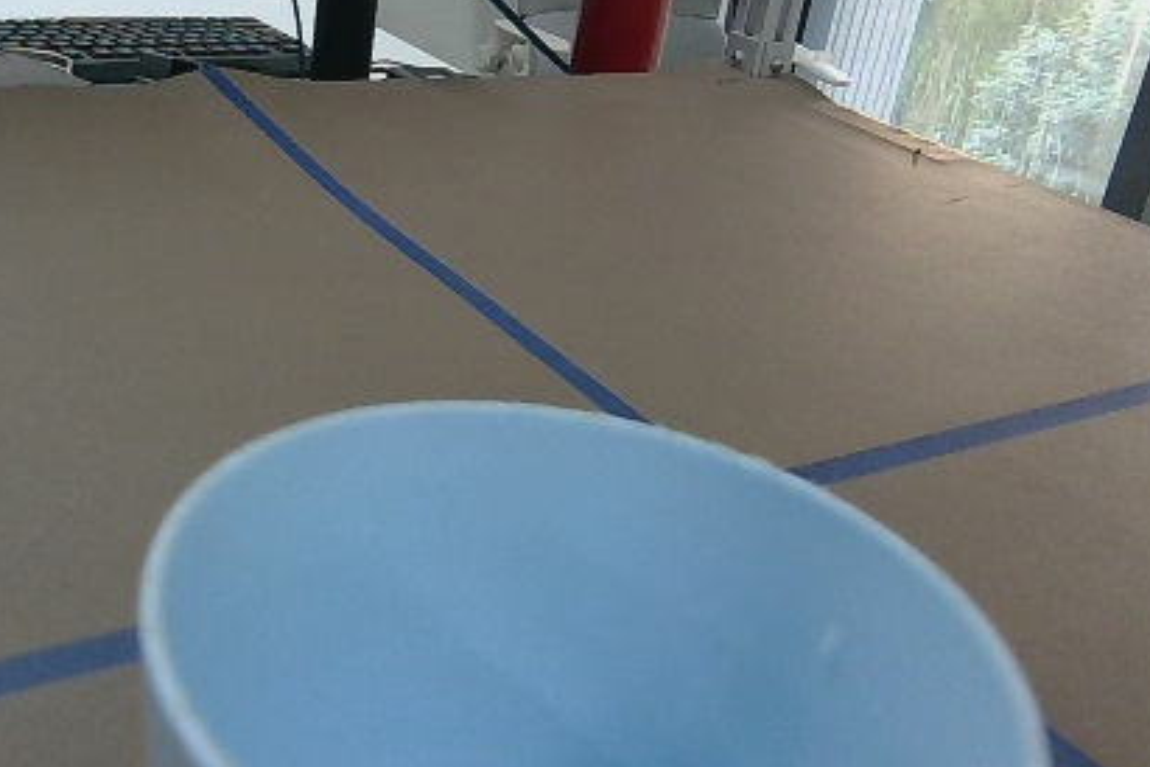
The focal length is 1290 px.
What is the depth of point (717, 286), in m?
0.51
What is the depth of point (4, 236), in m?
0.47
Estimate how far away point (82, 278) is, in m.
0.45
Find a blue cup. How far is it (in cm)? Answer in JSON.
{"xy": [463, 639], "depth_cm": 18.6}
